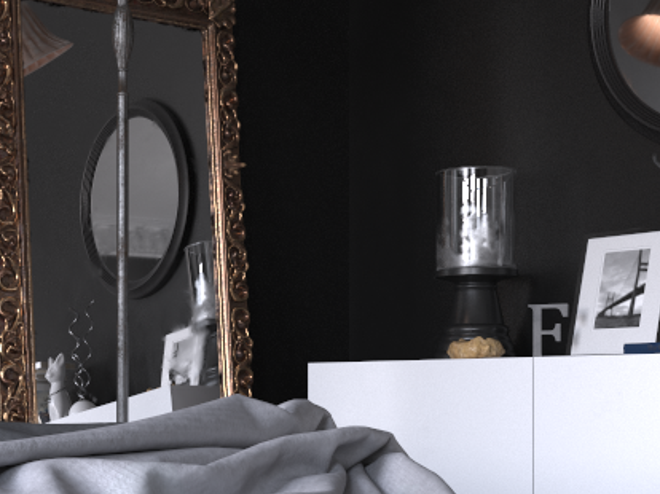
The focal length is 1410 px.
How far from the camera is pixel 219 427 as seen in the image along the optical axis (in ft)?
6.75

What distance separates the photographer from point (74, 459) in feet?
5.73

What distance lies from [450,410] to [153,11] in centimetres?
176

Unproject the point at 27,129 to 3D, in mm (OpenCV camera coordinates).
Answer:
(-958, -375, 4469)

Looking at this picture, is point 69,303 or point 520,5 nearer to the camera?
point 69,303

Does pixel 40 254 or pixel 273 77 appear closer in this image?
pixel 40 254

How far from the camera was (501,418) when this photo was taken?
3926 millimetres

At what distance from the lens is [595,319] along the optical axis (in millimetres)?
4442

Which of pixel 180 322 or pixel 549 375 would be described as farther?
pixel 180 322

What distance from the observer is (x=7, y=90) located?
174 inches

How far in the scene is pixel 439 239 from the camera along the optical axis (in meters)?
4.67

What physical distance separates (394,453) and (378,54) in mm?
3528

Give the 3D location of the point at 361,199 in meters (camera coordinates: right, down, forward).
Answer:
(0.11, -0.17, 5.40)

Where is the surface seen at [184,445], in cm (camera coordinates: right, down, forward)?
(-21, 28, 199)

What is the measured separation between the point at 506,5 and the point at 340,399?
147 cm

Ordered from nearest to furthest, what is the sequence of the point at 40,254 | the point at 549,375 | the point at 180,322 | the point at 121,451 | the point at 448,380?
the point at 121,451 → the point at 549,375 → the point at 448,380 → the point at 40,254 → the point at 180,322

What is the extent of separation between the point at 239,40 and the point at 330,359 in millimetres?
1216

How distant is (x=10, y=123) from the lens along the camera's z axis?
14.4 feet

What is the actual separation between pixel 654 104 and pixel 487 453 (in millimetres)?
1205

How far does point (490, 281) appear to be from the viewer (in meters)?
4.64

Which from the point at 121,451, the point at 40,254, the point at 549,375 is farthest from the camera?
the point at 40,254

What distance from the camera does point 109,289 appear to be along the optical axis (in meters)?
4.57

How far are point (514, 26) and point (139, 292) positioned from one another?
1.52 metres
